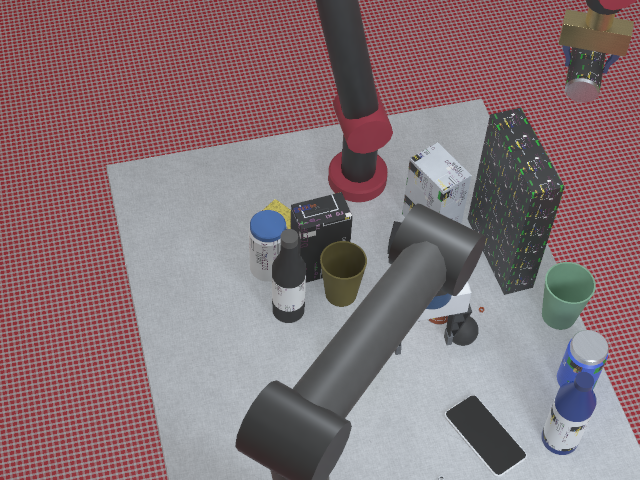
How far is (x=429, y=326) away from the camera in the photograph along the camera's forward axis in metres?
2.18

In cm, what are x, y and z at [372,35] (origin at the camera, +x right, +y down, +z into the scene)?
(17.5, -68.1, 394.4)

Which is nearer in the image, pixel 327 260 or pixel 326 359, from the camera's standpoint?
pixel 326 359

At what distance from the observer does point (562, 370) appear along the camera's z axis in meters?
2.08

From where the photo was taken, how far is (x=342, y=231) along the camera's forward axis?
2133 mm

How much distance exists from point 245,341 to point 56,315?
1.26 meters

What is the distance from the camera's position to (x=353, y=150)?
221.9 cm

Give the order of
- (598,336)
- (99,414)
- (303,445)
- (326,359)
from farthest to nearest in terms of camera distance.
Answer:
(99,414)
(598,336)
(326,359)
(303,445)

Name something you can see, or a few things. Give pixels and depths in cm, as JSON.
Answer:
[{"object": "box", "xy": [437, 183], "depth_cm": 215.7}, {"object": "phone", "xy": [485, 436], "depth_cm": 204.4}]

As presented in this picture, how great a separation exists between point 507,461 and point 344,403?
0.58m

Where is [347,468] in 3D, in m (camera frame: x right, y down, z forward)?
(0.047, 0.388, 2.011)

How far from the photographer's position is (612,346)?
3261 millimetres

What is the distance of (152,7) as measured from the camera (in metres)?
3.99

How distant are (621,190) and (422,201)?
1.53 metres

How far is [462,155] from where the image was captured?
2.42 m

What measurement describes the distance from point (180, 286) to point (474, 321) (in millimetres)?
550

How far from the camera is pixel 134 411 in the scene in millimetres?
3103
